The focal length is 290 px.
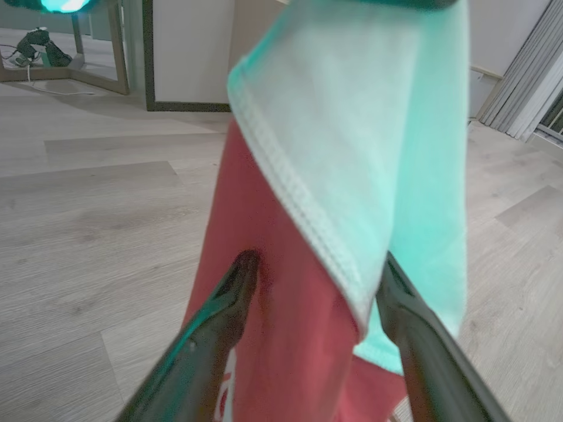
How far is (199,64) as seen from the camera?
1.37 metres

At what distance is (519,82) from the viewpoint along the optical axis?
2778 millimetres

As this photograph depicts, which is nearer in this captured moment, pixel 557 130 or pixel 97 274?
pixel 97 274

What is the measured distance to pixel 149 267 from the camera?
0.71m

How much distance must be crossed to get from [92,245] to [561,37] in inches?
157.13

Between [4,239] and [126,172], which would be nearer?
[4,239]

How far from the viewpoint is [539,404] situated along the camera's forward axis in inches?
24.78

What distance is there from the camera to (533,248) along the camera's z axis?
4.014ft

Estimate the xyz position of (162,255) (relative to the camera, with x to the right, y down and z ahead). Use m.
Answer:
(-0.288, 0.110, 0.744)

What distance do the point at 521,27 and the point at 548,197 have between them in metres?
1.82

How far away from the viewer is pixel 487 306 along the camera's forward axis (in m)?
0.85

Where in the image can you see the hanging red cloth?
(288, 329)

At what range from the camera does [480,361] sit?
2.256ft

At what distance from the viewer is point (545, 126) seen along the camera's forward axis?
119.32 inches

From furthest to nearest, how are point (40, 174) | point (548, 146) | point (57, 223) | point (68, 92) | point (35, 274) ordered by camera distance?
1. point (548, 146)
2. point (68, 92)
3. point (40, 174)
4. point (57, 223)
5. point (35, 274)

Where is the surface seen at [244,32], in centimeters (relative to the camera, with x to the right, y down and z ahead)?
(-15.8, -78.2, 129.4)

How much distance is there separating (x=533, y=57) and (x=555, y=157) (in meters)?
1.10

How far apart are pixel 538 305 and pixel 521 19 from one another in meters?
2.85
